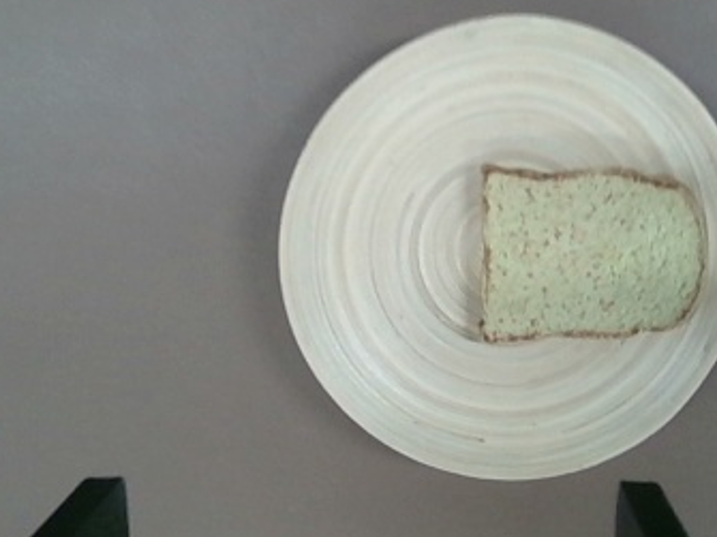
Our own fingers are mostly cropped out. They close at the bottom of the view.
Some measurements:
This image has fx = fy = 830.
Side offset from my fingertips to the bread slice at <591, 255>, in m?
0.118 meters right
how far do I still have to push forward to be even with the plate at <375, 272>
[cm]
39.1 centimeters
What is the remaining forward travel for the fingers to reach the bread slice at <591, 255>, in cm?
37.5 centimeters
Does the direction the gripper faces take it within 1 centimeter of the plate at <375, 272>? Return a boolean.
False
